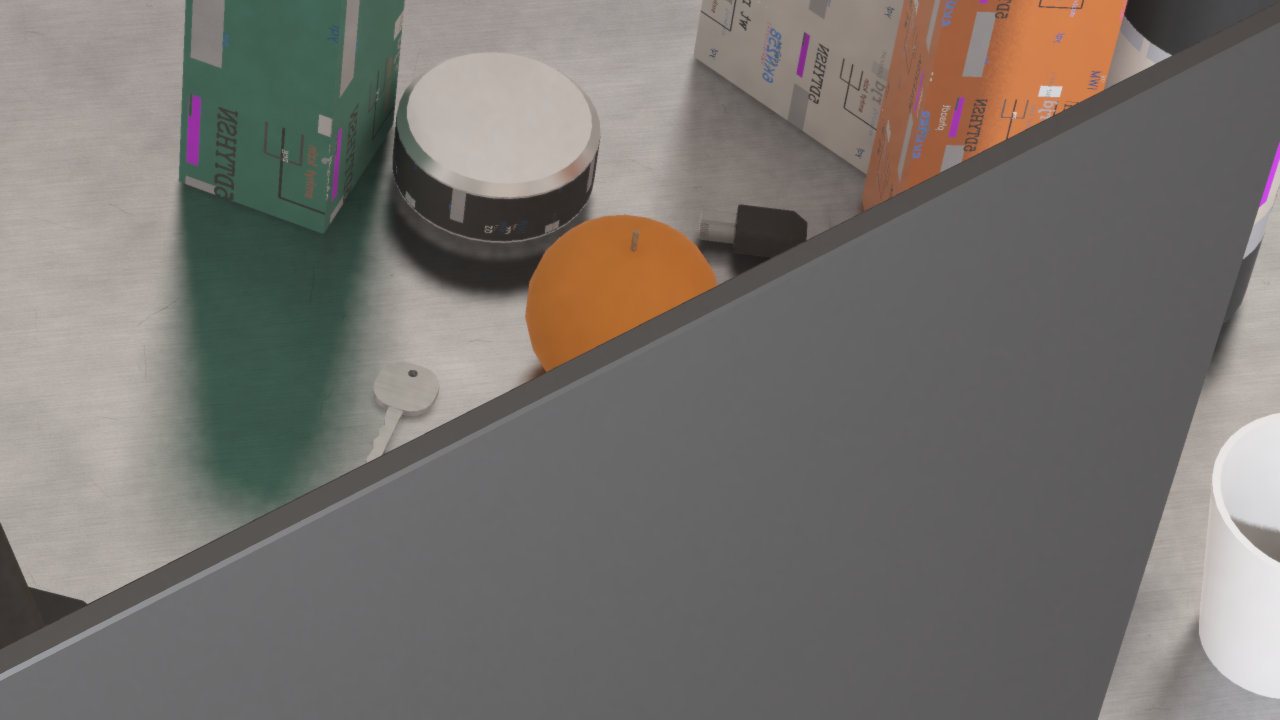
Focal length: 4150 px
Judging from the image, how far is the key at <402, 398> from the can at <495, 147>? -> 0.12 m
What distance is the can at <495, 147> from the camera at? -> 1.71 m
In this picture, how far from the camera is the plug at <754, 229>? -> 1.72 m
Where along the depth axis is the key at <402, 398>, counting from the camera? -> 1.65 m
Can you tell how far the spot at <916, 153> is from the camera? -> 1.64 m
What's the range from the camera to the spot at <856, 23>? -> 1.72 m
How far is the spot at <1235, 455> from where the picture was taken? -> 1.58 m
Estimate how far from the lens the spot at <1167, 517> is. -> 1.66 m
